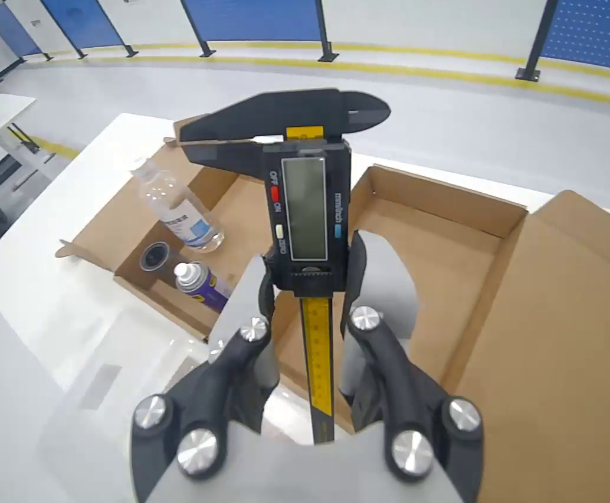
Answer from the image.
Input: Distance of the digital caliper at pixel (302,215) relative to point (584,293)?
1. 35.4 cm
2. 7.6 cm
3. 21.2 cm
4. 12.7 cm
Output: 1
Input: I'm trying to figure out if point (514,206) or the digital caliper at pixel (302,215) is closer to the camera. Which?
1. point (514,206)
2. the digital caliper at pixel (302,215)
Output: 2
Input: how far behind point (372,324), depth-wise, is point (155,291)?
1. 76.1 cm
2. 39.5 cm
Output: 2
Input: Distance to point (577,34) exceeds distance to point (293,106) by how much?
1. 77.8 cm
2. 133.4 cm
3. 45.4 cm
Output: 2
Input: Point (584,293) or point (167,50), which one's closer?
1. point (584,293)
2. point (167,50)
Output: 1
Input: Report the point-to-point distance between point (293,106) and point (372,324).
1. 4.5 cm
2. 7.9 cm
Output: 2
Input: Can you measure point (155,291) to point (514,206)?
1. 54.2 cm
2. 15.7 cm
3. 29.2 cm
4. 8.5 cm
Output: 1
